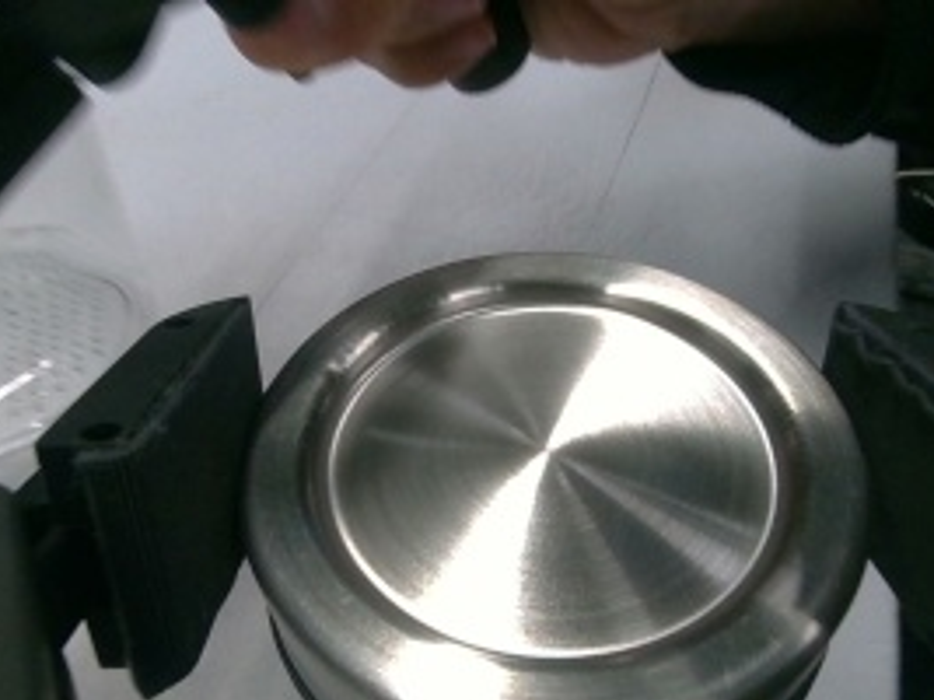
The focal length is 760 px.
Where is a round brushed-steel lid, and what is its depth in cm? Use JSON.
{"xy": [557, 477], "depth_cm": 8.9}
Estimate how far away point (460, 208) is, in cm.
27.9
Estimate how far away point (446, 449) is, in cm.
9.3
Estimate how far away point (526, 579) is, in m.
0.081
